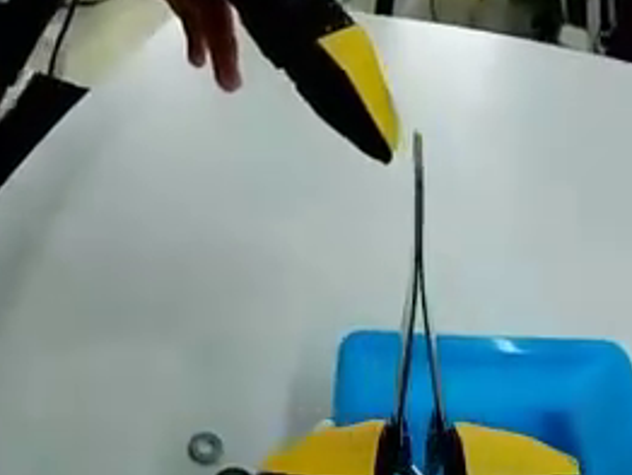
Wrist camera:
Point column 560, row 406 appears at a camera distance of 21 cm.
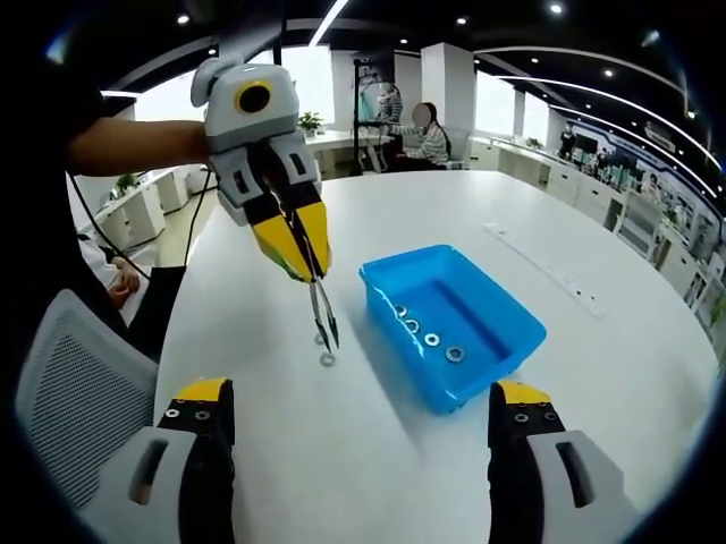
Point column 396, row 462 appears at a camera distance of 14 cm.
